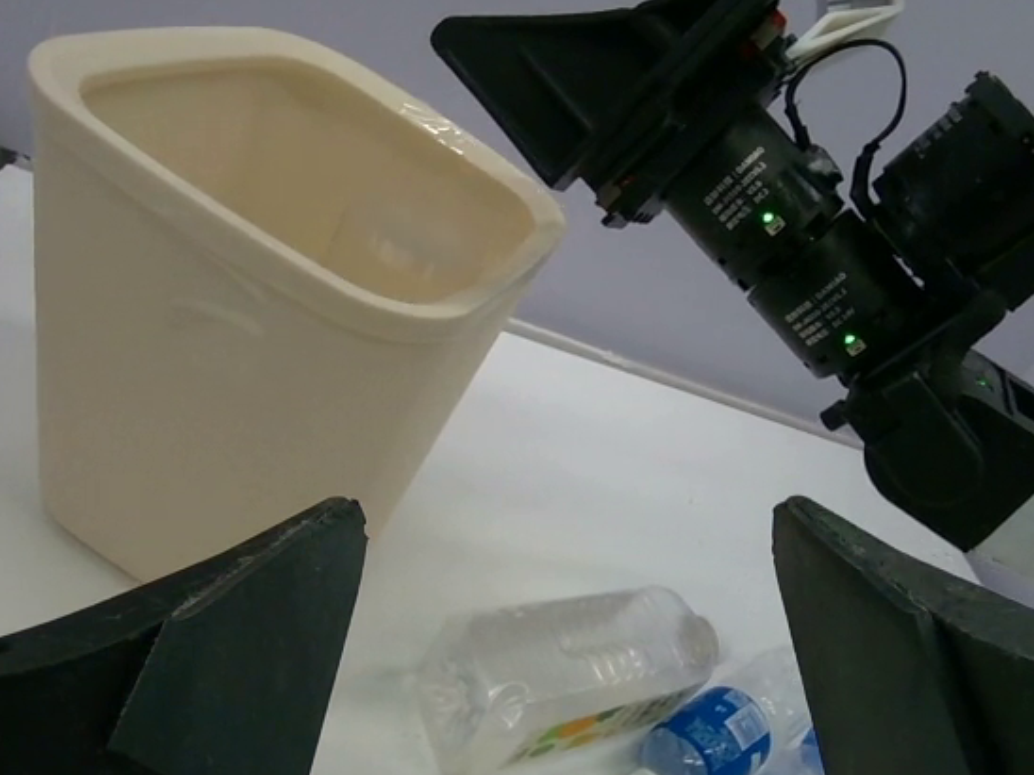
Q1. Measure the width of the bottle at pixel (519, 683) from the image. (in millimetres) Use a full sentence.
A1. For the bottle at pixel (519, 683), the width is 87 mm.

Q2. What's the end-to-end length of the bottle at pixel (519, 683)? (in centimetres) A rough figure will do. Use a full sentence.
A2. The length of the bottle at pixel (519, 683) is about 21 cm.

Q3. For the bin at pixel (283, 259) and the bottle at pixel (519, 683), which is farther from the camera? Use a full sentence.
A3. Comparing how far the bin at pixel (283, 259) and the bottle at pixel (519, 683) are from the camera, the farther is the bottle.

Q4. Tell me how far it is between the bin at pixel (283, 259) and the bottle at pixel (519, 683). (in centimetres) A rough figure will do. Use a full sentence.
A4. The 3D distance between the bin at pixel (283, 259) and the bottle at pixel (519, 683) comes to 26 cm.

